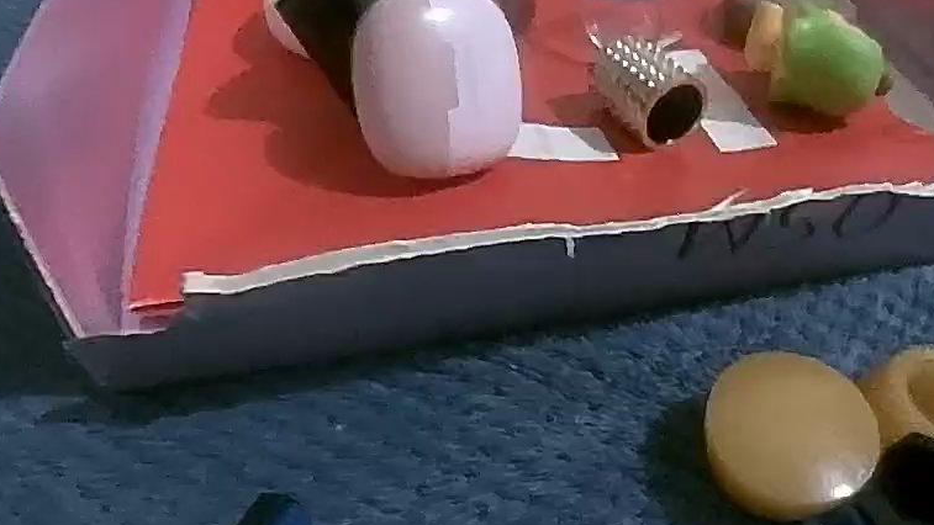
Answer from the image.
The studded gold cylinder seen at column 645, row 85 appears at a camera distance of 8 in.
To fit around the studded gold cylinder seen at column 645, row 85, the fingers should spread 1 in.
